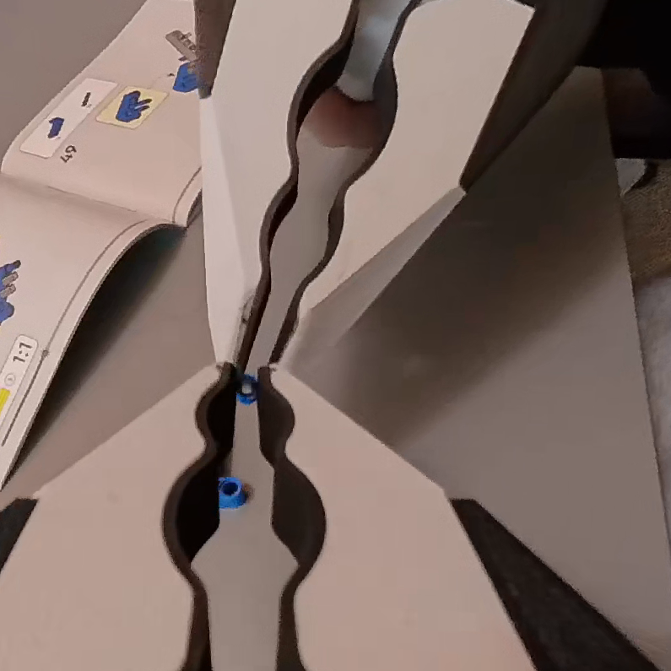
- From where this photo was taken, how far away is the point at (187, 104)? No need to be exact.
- about 319 millimetres
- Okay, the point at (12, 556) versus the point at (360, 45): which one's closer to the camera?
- the point at (12, 556)
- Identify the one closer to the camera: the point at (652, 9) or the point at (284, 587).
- the point at (284, 587)
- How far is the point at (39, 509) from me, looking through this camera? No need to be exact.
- about 87 millimetres
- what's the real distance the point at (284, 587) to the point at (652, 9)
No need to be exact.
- about 206 millimetres
